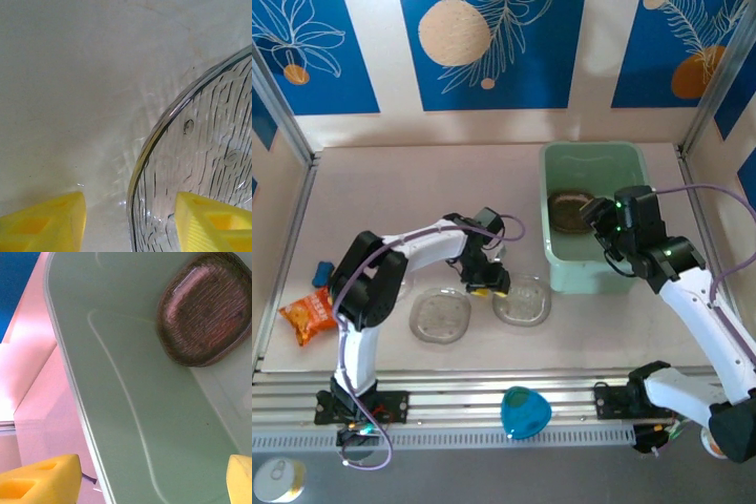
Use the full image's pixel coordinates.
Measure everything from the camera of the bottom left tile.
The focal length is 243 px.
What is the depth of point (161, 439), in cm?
24.0
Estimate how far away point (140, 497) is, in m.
0.190
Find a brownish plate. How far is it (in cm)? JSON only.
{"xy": [210, 307], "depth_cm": 33.2}
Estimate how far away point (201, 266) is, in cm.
33.1
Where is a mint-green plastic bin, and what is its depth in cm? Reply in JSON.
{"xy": [115, 418], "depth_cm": 22.3}
